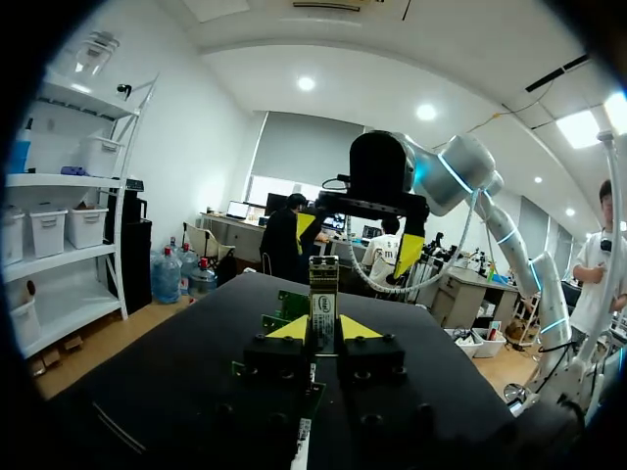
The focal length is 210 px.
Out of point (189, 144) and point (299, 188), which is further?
point (299, 188)

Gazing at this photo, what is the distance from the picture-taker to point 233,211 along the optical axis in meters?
2.65

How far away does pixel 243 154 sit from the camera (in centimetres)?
309.9

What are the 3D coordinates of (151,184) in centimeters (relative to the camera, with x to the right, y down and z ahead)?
(-167.3, -53.3, 143.3)

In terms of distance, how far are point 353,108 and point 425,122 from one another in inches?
40.29

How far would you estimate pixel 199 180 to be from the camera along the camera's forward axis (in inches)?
87.99

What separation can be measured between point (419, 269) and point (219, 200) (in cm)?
305.8

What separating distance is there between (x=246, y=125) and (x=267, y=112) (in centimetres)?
45.2

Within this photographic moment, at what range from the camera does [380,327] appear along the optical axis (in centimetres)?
50.2

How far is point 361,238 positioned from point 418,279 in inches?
39.16

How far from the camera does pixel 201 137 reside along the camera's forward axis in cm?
198.6

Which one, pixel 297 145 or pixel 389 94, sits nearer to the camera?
pixel 389 94

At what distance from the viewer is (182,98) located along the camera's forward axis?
4.584 ft

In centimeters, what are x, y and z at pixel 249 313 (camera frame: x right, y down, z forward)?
(-17.4, 17.5, 44.0)

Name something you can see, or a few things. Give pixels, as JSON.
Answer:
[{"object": "optical module", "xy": [323, 288]}]

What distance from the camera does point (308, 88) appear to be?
83.19 inches

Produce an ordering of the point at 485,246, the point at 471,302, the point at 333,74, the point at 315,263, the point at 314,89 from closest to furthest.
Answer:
1. the point at 315,263
2. the point at 471,302
3. the point at 333,74
4. the point at 314,89
5. the point at 485,246

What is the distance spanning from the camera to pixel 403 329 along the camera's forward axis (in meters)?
0.51
